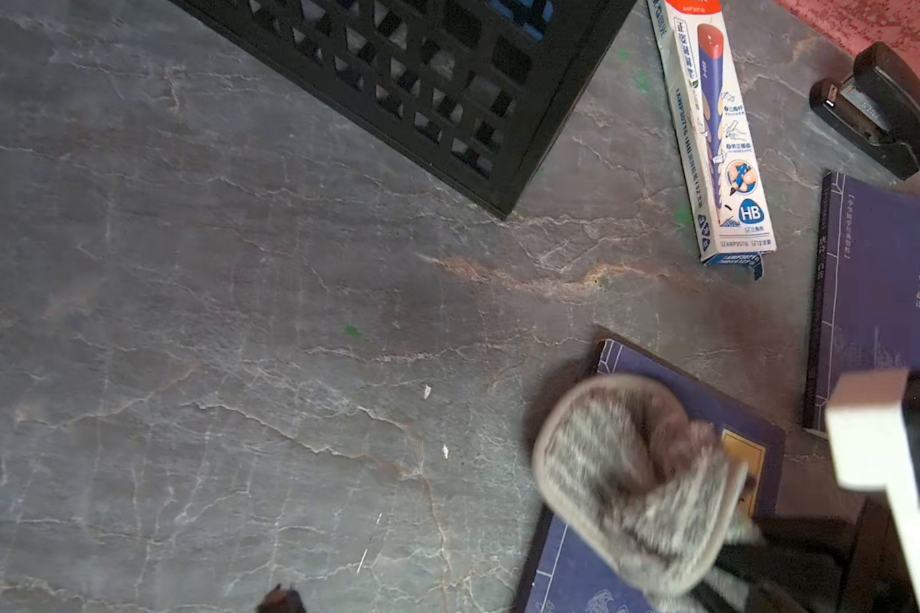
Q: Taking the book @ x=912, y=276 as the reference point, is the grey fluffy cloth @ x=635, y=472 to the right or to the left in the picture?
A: Left
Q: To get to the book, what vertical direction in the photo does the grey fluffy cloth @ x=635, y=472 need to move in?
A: Up
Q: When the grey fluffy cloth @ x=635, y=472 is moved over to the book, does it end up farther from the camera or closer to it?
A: Farther
